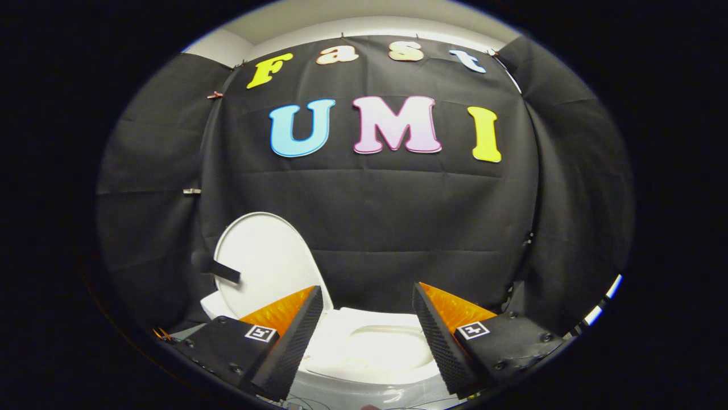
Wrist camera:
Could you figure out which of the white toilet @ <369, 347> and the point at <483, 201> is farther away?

the point at <483, 201>

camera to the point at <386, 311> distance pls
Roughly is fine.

81 cm

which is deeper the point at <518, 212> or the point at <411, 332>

the point at <518, 212>

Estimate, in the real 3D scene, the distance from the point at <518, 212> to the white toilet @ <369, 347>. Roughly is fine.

91 cm

